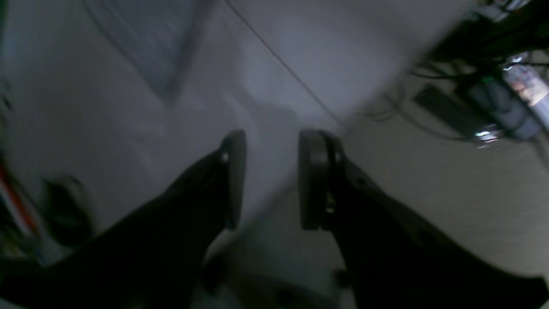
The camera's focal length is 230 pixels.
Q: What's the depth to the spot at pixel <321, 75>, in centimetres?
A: approximately 12.8cm
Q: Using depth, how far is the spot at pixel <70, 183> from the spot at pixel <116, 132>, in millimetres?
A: approximately 175mm
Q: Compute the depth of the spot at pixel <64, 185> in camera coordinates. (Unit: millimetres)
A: approximately 342mm
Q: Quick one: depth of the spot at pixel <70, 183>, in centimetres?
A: approximately 33.0cm
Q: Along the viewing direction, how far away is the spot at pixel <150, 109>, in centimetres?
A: approximately 20.2cm
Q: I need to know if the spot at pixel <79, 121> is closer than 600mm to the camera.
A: yes
